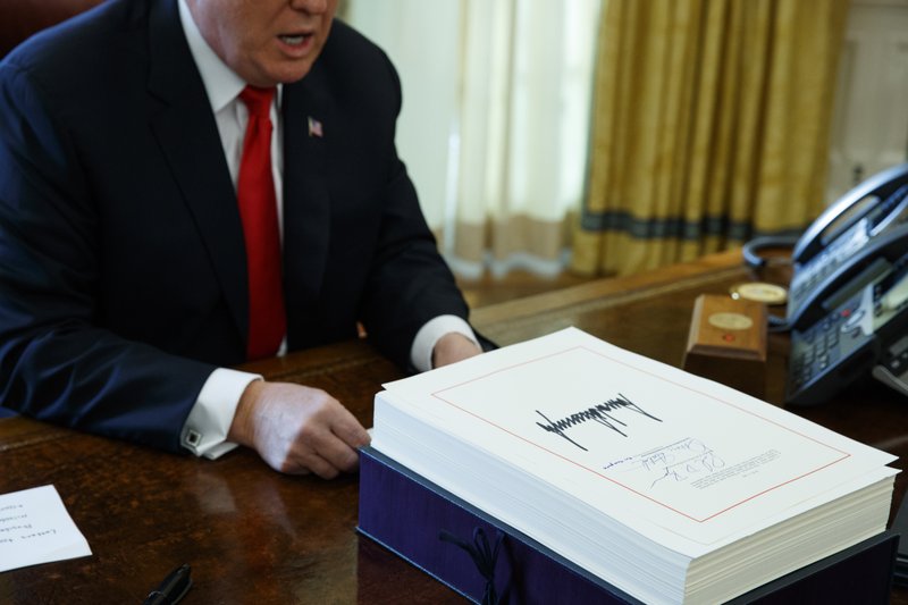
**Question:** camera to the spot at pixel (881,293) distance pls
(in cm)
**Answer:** 187.2 cm

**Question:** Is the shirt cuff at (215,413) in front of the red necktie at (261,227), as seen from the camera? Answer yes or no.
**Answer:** yes

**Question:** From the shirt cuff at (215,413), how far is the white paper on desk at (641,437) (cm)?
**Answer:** 46.0 cm

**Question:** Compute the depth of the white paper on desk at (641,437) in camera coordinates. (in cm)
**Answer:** 144.8 cm

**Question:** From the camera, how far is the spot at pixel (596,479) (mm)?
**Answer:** 1386 mm

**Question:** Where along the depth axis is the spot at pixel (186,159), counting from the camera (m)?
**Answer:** 1.978 m

